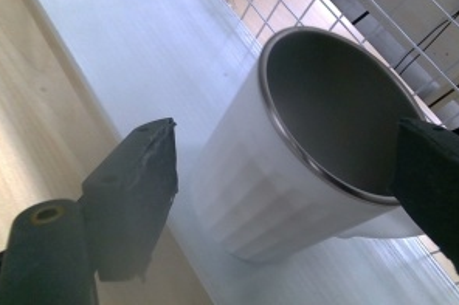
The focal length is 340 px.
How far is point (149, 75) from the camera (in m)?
0.231
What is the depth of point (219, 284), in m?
0.173
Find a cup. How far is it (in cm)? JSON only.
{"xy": [293, 174], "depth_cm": 11.5}
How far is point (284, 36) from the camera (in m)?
0.141
